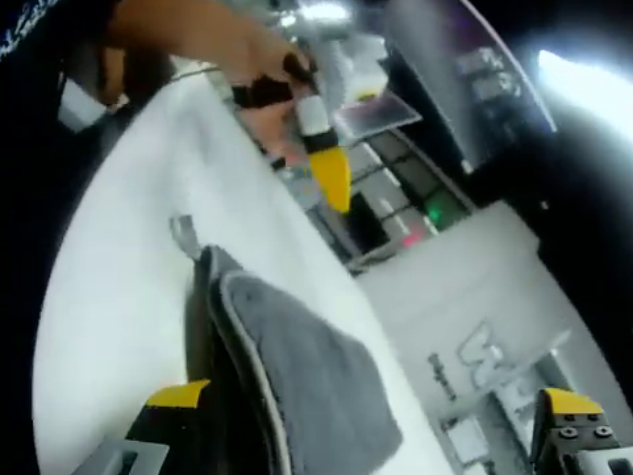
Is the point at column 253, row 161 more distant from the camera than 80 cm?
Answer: No.
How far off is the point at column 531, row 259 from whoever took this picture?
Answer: About 2.636 m from the camera.
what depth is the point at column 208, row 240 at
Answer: Approximately 0.230 m.
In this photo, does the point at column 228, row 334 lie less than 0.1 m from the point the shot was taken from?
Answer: No.
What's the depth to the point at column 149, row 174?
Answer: It's 0.186 m away.
